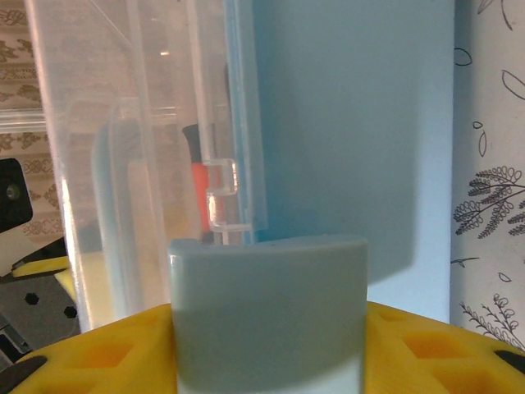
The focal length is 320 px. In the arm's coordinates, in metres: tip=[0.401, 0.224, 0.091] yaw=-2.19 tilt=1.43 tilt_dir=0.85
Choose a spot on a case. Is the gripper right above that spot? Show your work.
Case: at (353, 124)
Where the gripper would land: (499, 290)
Gap right in the picture ≈ -0.017 m
Gap up in the picture ≈ 0.053 m
Picture right, in the arm's axes = (cos(yaw), sin(yaw)) = (cos(-2.19), sin(-2.19)) = (-0.580, -0.814)
Picture up, in the arm's axes = (-sin(yaw), cos(yaw)) = (0.814, -0.580)
Move = gap right × picture right + gap up × picture up = -0.017 × (-0.580, -0.814) + 0.053 × (0.814, -0.580) = (0.053, -0.017) m
Goal = tip + move = (0.401, 0.224) + (0.053, -0.017) = (0.454, 0.207) m
Distance to move = √(0.053² + (-0.017)²) = 0.056 m
Lined up (within 0.02 m)? 0.056 ≥ 0.02, so no
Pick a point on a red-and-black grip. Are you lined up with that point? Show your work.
Red-and-black grip: at (199, 188)
Where the gripper would land: (499, 290)
Gap right in the picture ≈ -0.013 m
Gap up in the picture ≈ 0.037 m
Picture right, in the arm's axes = (cos(yaw), sin(yaw)) = (cos(-2.19), sin(-2.19)) = (-0.580, -0.814)
Picture up, in the arm's axes = (-sin(yaw), cos(yaw)) = (0.814, -0.580)
Move = gap right × picture right + gap up × picture up = -0.013 × (-0.580, -0.814) + 0.037 × (0.814, -0.580) = (0.038, -0.011) m
Goal = tip + move = (0.401, 0.224) + (0.038, -0.011) = (0.439, 0.213) m
Distance to move = √(0.038² + (-0.011)²) = 0.040 m
Lined up (within 0.02 m)? 0.040 ≥ 0.02, so no
